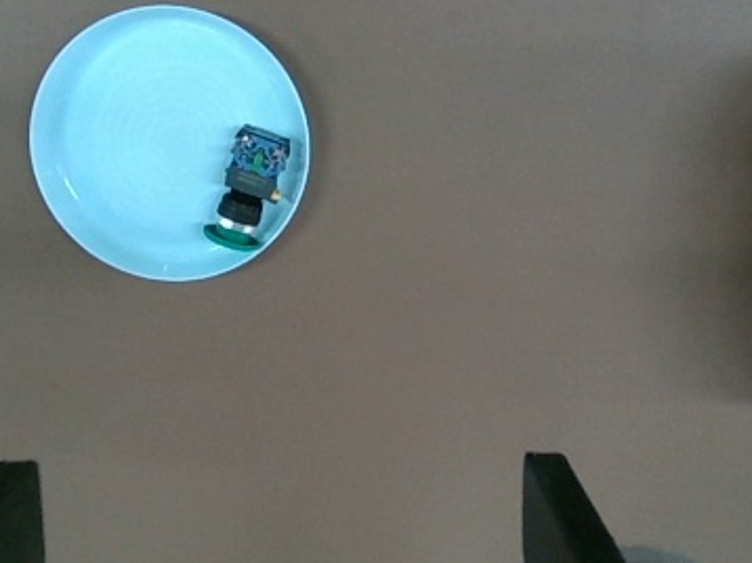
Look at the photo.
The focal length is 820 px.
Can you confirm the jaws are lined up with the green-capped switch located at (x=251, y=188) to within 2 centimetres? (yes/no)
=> no
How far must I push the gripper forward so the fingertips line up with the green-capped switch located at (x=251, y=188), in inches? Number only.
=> 14.4
